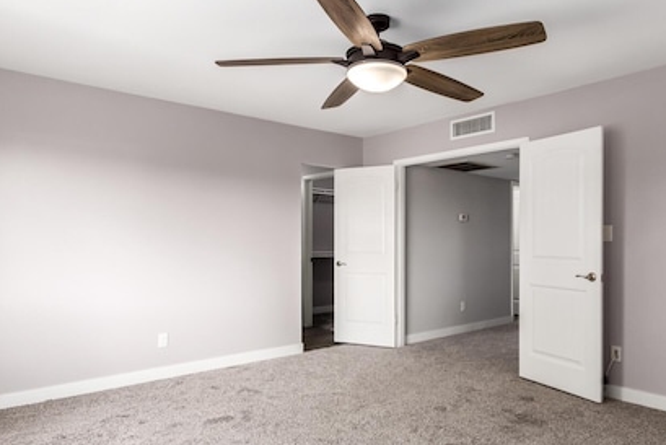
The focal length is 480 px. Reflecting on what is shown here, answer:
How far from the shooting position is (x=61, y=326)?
386cm

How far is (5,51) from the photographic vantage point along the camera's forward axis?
3.40 meters

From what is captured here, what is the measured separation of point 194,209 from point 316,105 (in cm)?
150

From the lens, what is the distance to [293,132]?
17.6 ft

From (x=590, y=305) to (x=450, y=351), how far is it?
1954 mm

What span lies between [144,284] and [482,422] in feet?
9.76

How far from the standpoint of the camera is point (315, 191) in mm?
8024

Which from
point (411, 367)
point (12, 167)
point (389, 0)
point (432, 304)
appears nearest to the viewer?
point (389, 0)

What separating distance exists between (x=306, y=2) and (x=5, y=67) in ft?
8.32

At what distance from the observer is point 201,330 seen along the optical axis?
15.0ft

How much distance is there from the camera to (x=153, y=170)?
438 centimetres

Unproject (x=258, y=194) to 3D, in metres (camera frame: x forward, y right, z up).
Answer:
(5.02, -0.76, 0.28)

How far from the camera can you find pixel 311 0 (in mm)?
2598

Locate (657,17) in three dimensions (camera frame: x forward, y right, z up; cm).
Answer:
(275, 186, 117)

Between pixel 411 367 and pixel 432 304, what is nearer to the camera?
pixel 411 367

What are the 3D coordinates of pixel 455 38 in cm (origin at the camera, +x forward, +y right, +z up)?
(235, 59, 89)

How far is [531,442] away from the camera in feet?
9.32

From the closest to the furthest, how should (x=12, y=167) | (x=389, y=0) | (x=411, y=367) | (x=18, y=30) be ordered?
(x=389, y=0), (x=18, y=30), (x=12, y=167), (x=411, y=367)

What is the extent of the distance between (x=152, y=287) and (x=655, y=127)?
14.0 ft

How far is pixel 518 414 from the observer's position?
3309mm

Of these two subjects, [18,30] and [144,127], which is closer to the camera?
[18,30]

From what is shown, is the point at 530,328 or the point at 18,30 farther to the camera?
the point at 530,328

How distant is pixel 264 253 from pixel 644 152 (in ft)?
11.4
